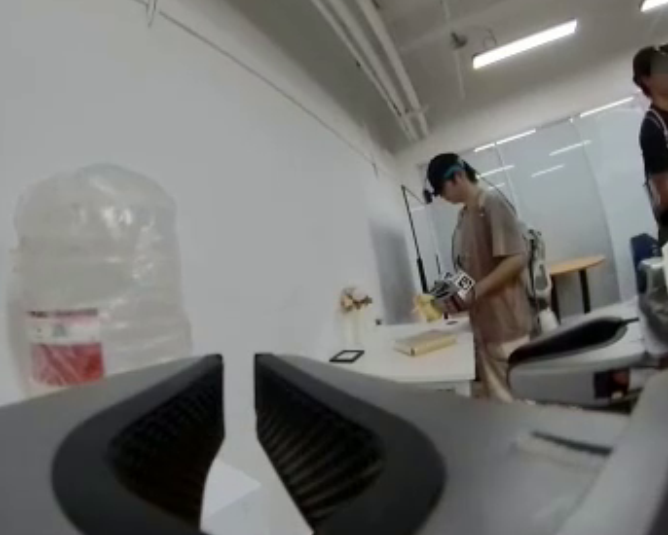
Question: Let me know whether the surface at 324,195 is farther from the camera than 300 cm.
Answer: No

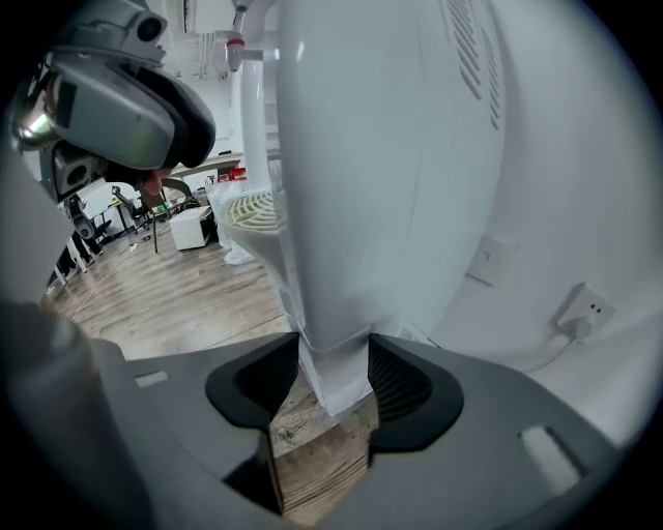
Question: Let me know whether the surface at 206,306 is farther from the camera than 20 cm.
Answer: Yes

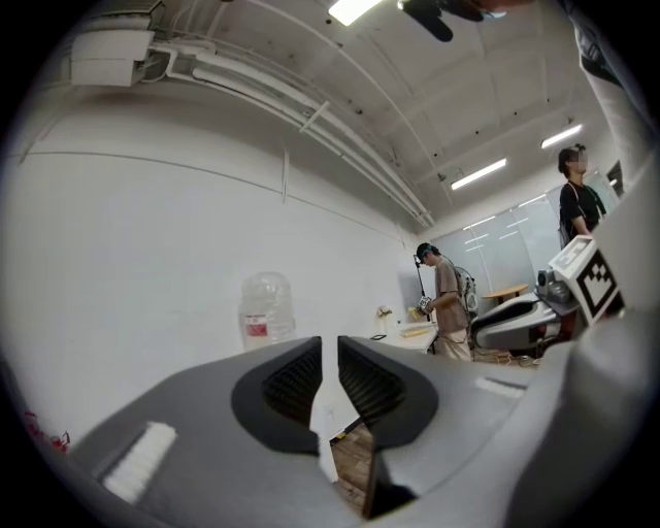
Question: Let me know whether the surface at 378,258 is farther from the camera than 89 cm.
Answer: Yes

